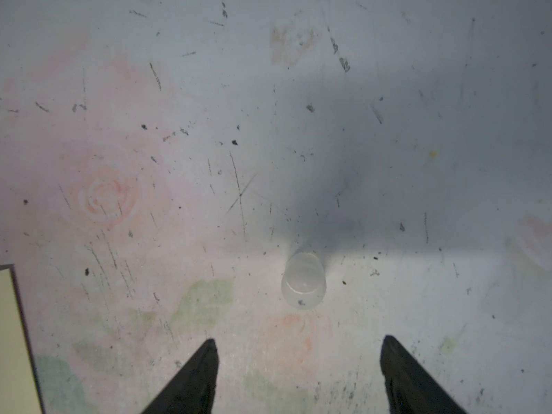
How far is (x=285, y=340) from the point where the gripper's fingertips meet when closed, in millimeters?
66

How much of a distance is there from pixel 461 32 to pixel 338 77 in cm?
7.7

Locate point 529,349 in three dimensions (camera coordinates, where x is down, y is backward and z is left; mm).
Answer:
(85, -131, -163)

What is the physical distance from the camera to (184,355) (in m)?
0.160

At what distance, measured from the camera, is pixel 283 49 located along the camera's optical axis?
5.87 inches

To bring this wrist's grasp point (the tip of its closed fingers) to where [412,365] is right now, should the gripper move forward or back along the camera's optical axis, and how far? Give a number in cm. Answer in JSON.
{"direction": "back", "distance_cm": 2.1}

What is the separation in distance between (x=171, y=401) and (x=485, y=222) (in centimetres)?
17.9

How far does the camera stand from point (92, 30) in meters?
0.165

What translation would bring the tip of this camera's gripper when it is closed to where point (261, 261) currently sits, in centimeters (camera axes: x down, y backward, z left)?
(-2.0, -6.1, 1.6)

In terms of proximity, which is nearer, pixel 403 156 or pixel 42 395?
pixel 403 156

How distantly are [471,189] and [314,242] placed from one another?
102 mm

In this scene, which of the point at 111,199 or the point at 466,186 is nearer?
the point at 466,186

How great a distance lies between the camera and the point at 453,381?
0.138 m

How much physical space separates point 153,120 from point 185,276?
0.097m

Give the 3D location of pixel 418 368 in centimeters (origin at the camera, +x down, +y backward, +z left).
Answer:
(5.0, -7.0, -4.7)

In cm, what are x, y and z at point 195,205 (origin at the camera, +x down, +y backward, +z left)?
(0.0, -15.8, 5.2)

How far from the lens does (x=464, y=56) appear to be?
13.5cm

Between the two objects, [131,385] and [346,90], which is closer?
[346,90]

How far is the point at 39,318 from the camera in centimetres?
17.3

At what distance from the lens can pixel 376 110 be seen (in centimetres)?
14.2

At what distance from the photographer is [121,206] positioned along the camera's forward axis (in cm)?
16.4

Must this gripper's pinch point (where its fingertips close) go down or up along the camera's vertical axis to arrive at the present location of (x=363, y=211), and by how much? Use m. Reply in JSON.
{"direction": "up", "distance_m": 0.051}

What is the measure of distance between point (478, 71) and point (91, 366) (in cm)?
31.0

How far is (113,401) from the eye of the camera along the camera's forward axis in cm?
16.7

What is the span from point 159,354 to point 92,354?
1.87 inches
